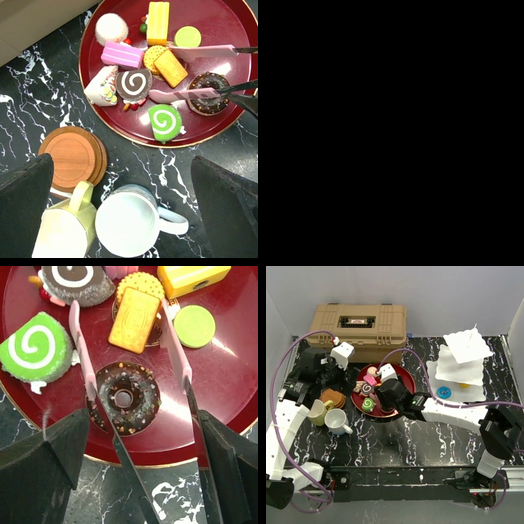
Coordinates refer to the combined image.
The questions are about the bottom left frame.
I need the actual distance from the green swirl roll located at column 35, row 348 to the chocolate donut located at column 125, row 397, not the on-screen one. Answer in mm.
Approx. 86mm.
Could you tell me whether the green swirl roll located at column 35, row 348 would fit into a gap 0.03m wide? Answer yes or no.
No.
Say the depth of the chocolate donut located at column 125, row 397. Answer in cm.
Approx. 24.2cm.
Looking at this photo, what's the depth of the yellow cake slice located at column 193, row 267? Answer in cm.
Approx. 26.4cm.
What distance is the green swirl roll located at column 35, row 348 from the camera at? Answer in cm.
Approx. 23.0cm.
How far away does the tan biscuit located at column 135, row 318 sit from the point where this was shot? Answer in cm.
Approx. 25.6cm.
